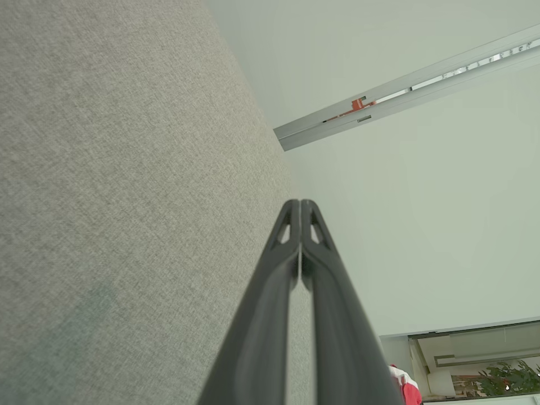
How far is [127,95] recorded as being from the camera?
7.47 inches

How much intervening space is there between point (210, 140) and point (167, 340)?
6.42 inches

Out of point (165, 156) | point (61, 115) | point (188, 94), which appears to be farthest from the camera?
point (188, 94)

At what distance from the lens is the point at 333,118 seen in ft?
2.27

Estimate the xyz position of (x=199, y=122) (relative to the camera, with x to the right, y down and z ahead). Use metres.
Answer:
(-0.062, -0.072, 0.249)

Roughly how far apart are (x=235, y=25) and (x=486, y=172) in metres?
0.74

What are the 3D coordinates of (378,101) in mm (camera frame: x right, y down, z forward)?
(265, -248, 640)

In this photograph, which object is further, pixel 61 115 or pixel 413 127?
pixel 413 127

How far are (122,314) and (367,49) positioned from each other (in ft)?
2.16

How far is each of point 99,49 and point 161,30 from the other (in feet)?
0.26

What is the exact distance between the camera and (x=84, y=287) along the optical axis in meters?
0.14

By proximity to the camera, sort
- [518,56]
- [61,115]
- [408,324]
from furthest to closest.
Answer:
[408,324] → [518,56] → [61,115]

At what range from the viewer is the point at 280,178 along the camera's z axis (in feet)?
1.24

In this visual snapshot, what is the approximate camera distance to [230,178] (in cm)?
26.7

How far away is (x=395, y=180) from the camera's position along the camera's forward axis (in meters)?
0.75

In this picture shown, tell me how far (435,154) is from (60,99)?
76.5cm

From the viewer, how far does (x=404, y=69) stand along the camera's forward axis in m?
0.58

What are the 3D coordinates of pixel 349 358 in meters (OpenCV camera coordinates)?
(0.016, 0.031, 0.054)

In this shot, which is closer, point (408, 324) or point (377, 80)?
point (377, 80)

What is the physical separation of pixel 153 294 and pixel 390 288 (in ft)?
3.31

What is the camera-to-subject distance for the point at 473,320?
39.24 inches

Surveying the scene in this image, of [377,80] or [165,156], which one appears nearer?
[165,156]

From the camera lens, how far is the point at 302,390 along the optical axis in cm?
28.0
